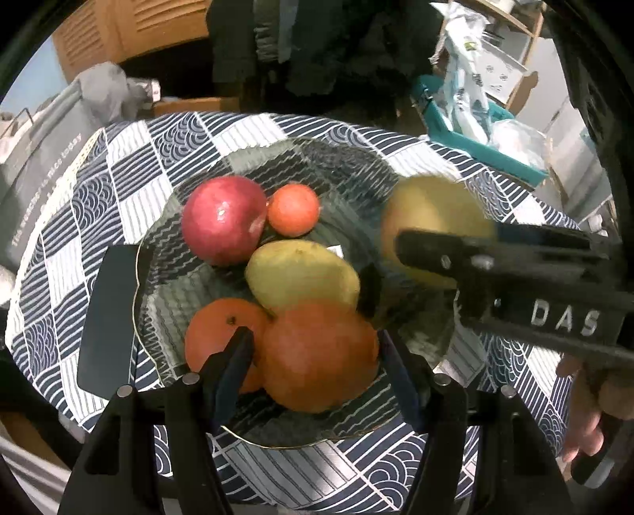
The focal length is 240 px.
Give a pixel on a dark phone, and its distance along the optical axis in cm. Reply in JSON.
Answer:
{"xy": [108, 317], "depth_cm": 16.5}

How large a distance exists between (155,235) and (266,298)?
144mm

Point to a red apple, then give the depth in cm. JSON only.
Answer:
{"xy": [223, 220], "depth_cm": 15.7}

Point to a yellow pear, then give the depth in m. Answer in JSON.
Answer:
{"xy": [300, 275], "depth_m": 0.141}

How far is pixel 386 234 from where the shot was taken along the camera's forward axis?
0.137 metres

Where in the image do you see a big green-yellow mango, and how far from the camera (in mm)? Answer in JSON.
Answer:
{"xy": [428, 209], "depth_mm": 122}

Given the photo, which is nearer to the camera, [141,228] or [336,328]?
[336,328]

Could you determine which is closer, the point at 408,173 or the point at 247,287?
the point at 247,287

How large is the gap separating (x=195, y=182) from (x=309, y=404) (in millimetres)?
214

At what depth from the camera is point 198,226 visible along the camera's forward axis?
15.5 centimetres

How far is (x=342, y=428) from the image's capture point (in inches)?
4.70

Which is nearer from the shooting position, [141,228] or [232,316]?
[232,316]

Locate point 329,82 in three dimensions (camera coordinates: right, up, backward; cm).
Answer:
(2.9, 36.8, -38.3)

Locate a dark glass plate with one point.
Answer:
(349,166)

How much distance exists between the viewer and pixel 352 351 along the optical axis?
0.309 feet

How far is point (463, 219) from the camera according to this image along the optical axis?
0.383 feet

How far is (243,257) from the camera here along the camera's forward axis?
0.180 m

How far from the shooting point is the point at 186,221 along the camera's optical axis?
0.156 m

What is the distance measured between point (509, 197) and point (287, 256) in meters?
0.329

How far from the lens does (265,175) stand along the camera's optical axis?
0.233 metres

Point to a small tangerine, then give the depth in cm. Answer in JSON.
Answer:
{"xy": [293, 208], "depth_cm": 18.9}

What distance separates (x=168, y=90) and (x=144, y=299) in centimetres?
81.5

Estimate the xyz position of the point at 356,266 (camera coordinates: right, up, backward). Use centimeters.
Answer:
(3.6, 0.1, -20.9)
